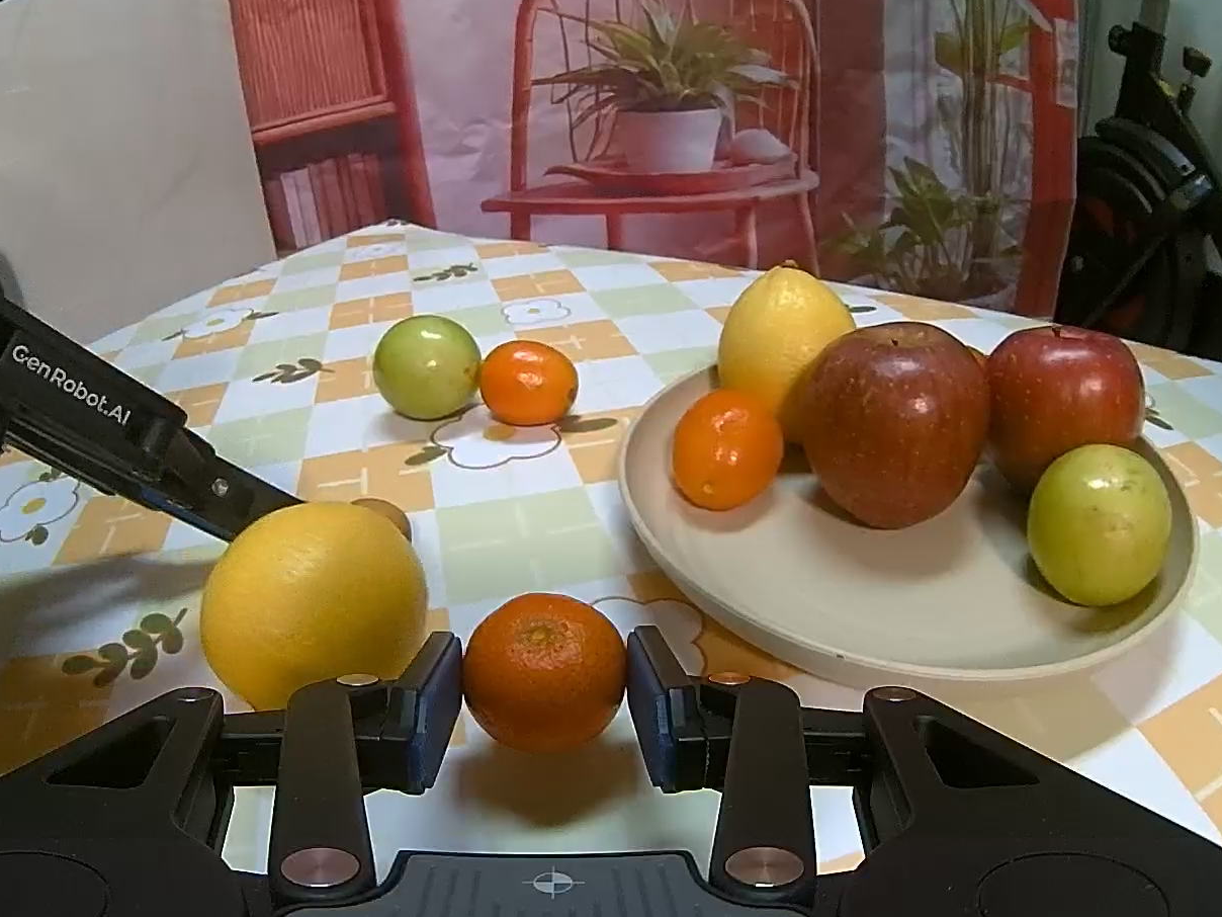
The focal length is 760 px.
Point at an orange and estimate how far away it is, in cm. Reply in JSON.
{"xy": [541, 672], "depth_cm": 13.3}
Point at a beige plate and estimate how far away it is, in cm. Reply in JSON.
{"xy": [941, 599], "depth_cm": 19.3}
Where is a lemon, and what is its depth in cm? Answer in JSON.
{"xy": [317, 590], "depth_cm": 16.3}
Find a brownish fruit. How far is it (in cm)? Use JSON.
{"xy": [895, 398], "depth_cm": 19.2}
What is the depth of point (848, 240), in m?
0.99
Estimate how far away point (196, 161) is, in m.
1.08
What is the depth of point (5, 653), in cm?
21.4
